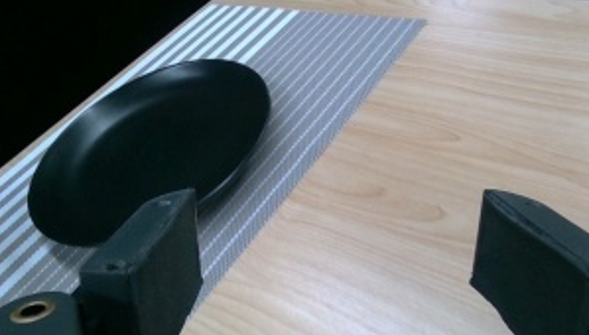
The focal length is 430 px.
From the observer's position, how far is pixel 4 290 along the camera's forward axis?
318mm

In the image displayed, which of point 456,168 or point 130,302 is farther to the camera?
point 456,168

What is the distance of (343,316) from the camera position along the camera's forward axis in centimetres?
22.8

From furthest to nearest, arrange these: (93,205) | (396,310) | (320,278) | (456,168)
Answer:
(93,205)
(456,168)
(320,278)
(396,310)

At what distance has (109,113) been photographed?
1.366 feet

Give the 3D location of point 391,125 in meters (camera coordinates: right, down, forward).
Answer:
(0.072, -0.031, 0.319)

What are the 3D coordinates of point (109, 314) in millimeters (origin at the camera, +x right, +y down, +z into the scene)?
(-29, 23, 67)

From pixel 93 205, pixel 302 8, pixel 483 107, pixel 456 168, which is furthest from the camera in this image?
pixel 302 8

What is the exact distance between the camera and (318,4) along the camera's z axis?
1.600 ft

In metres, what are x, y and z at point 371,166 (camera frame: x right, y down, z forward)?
(0.054, 0.000, 0.297)

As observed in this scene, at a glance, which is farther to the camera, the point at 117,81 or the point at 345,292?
the point at 117,81

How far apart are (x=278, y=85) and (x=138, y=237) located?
33.3 cm

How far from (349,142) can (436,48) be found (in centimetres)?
12.7

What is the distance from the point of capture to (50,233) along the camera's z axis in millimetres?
306

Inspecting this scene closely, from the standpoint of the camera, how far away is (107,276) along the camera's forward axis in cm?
6.5

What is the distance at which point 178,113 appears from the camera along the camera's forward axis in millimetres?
401

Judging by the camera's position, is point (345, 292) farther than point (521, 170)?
No

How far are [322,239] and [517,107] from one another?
0.165m

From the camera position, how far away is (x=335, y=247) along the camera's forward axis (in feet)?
0.851

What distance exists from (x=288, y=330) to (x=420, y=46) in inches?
10.60

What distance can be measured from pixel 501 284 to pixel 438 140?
219 mm

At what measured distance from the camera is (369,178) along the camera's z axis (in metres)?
0.290

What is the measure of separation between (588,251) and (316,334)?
17.8cm
